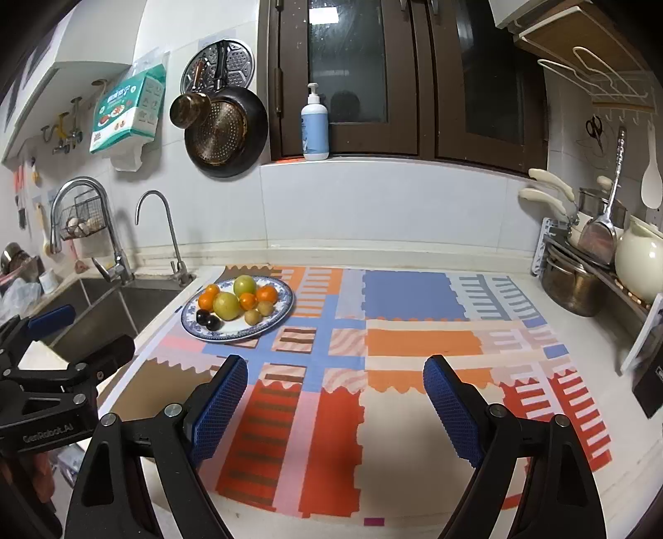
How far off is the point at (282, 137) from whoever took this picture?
~21.5 in.
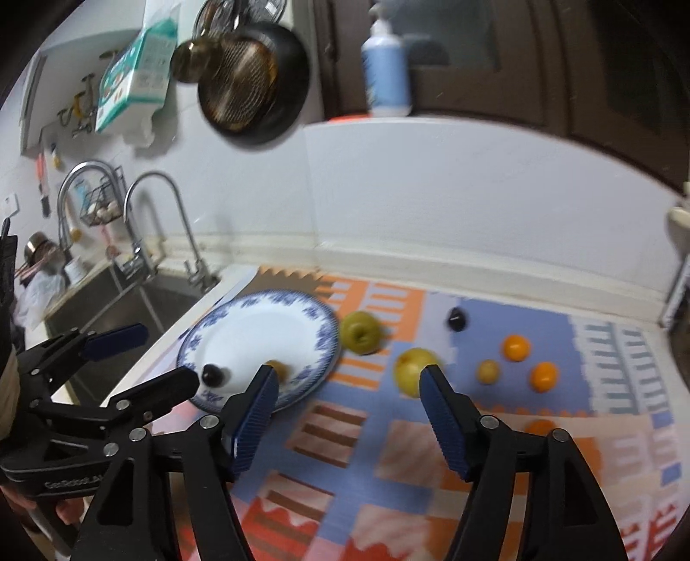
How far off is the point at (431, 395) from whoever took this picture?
~3.9 in.
